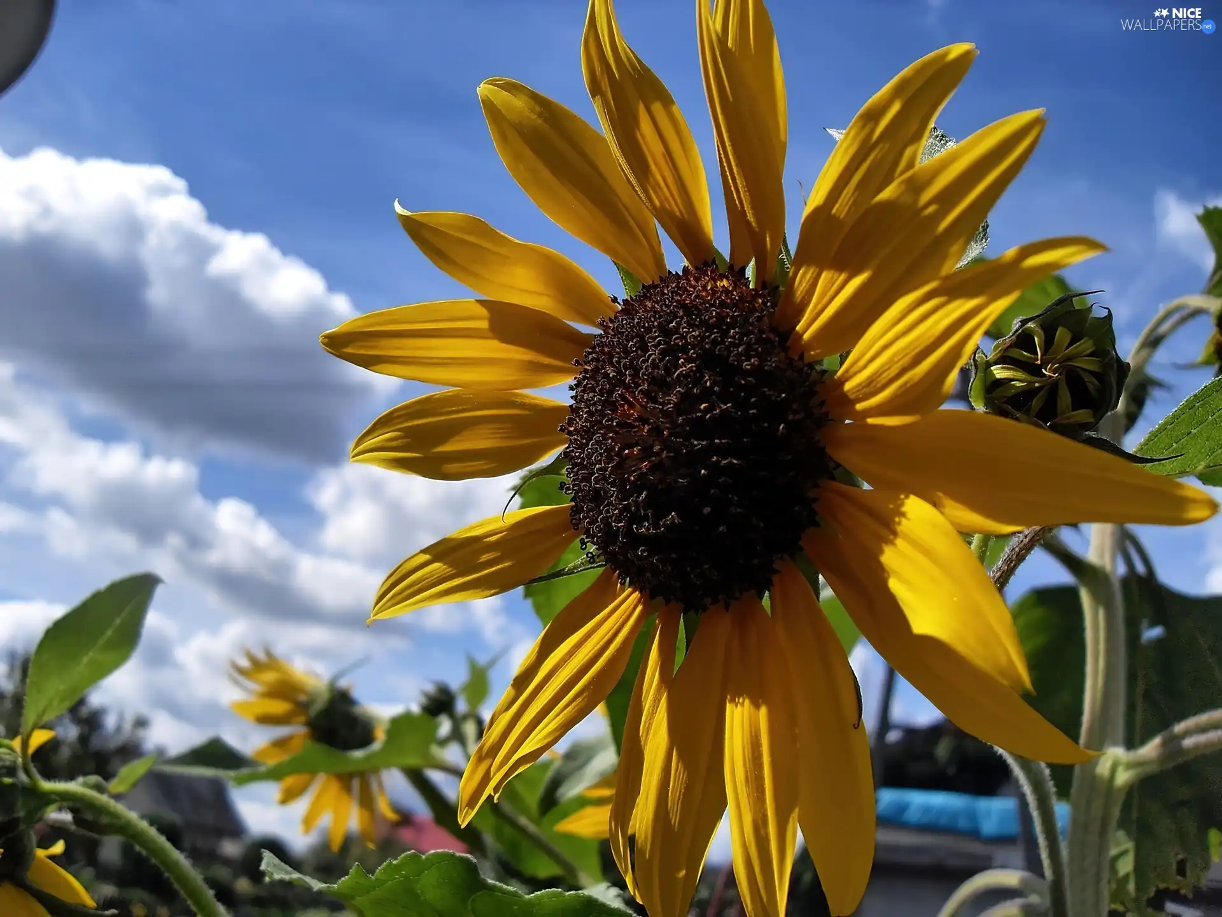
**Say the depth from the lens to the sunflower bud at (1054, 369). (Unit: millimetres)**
About 290mm

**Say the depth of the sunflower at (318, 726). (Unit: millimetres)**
About 627mm

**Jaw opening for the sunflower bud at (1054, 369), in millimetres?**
About 28mm

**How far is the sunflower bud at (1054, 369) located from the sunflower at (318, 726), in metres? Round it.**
About 0.41m

